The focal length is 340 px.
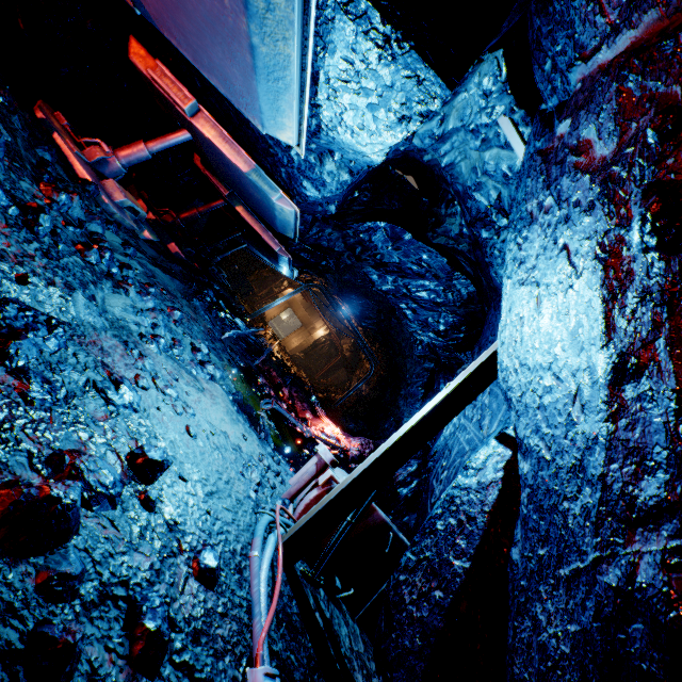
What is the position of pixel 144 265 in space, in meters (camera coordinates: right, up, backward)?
(-2.76, 1.06, -4.79)

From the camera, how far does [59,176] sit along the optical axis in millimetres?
3854

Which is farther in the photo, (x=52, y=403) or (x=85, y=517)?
(x=52, y=403)

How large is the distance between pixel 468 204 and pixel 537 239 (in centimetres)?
330

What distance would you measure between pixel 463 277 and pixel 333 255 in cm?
280

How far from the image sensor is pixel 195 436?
2678 mm

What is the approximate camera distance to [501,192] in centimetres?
389

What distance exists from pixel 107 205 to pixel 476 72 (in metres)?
4.61

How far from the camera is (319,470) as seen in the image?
3.71m

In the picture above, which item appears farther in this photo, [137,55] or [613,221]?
[137,55]

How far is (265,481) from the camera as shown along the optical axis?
11.6 feet

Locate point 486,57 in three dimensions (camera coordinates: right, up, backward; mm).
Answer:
(1107, 2162, -2596)

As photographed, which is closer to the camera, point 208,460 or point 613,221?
point 613,221

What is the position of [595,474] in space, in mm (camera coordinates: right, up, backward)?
(943, -496, -1265)

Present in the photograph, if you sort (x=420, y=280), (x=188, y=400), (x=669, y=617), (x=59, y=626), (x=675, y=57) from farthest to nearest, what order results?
(x=420, y=280)
(x=188, y=400)
(x=675, y=57)
(x=59, y=626)
(x=669, y=617)

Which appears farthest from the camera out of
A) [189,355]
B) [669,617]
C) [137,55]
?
[137,55]

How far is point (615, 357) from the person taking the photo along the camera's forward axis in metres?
1.22

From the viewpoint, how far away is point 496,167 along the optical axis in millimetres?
3551

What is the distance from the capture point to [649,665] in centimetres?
97

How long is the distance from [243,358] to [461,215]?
5199 millimetres

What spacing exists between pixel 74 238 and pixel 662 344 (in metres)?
4.03

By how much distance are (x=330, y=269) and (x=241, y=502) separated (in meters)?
10.3

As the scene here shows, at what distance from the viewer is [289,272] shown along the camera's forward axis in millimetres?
11133
